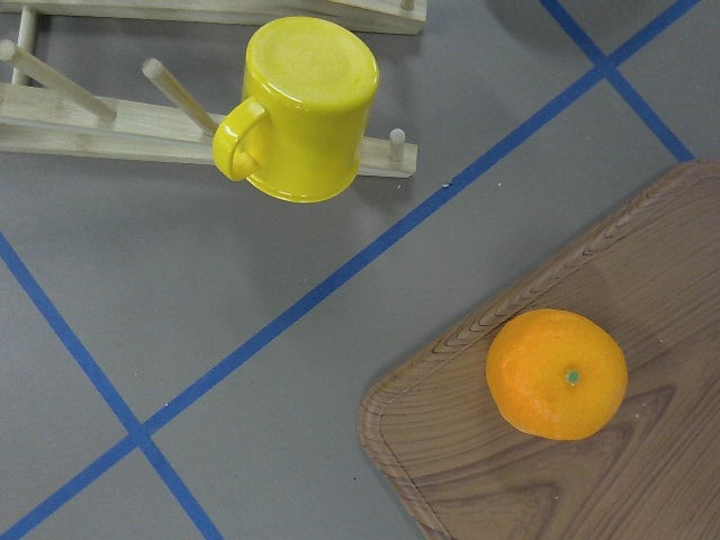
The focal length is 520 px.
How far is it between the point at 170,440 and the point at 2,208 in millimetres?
198

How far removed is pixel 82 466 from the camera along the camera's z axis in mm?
346

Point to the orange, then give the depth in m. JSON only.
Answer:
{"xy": [558, 374], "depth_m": 0.274}

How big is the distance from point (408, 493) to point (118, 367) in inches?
8.19

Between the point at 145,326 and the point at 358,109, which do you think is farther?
the point at 145,326

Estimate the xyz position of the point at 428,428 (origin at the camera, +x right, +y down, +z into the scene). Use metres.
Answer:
(0.043, 0.098, 0.329)

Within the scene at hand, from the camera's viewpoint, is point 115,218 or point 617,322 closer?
point 617,322

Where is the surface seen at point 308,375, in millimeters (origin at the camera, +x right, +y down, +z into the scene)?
(-34, 68, 346)

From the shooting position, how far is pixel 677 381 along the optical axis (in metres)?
0.33

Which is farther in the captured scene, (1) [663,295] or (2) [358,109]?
(1) [663,295]

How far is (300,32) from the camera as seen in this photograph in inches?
10.16

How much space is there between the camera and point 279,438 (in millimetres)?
343

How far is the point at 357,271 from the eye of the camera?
350 millimetres

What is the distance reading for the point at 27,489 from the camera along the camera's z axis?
1.136 ft

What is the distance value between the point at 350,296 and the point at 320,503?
0.14 metres

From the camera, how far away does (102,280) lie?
355 mm

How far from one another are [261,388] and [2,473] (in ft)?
0.60

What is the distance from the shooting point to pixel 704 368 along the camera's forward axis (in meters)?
0.33
